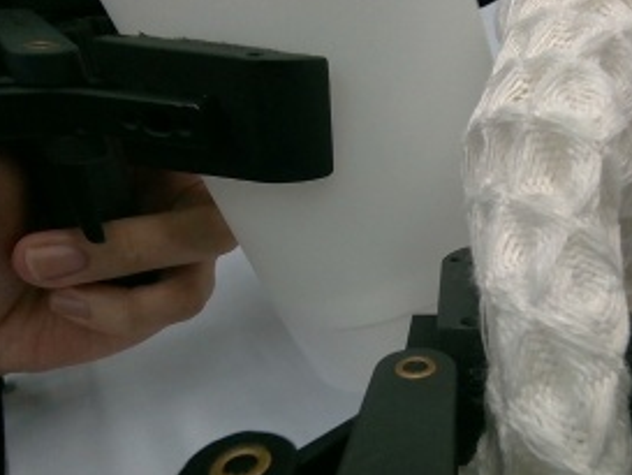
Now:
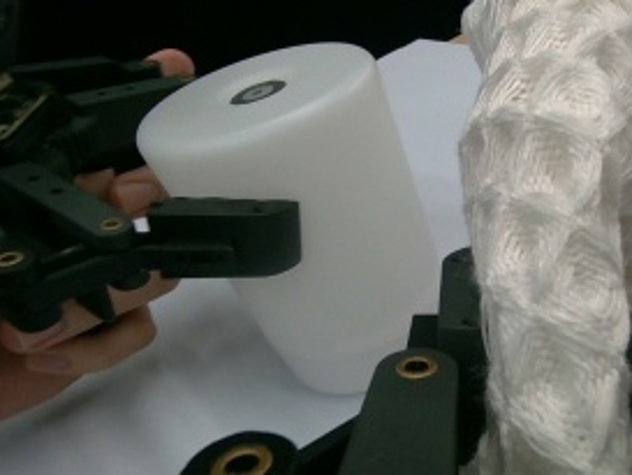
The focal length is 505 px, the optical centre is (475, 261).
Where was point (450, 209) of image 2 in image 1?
hidden
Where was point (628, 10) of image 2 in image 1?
moved
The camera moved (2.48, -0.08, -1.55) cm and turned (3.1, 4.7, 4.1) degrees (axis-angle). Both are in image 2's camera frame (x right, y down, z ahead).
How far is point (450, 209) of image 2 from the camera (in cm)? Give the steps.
Match in image 1: hidden, so can't triangulate
Depth by eye: about 30.8 cm
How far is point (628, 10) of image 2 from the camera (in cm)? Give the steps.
Match in image 1: it moved, so can't triangulate
Depth by eye: about 8.6 cm
